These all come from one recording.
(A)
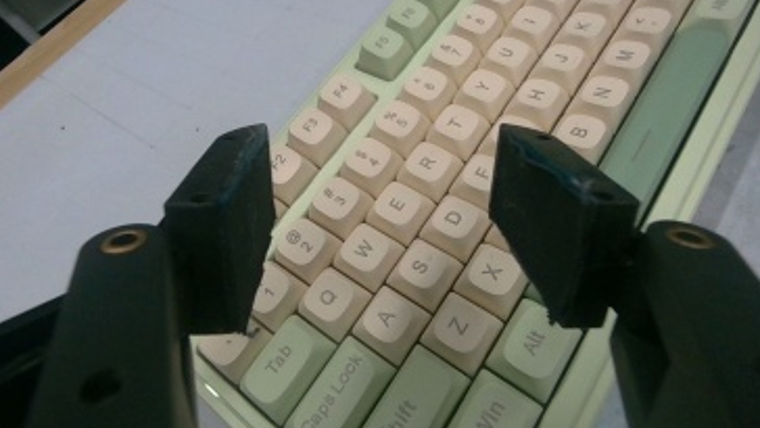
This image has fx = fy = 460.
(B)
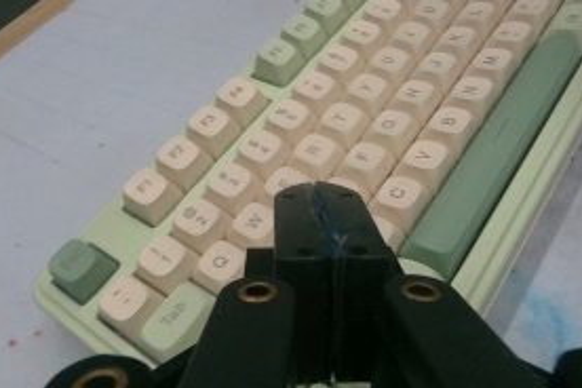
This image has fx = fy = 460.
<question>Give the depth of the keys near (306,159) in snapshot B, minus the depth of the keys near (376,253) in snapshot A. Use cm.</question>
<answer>3cm</answer>
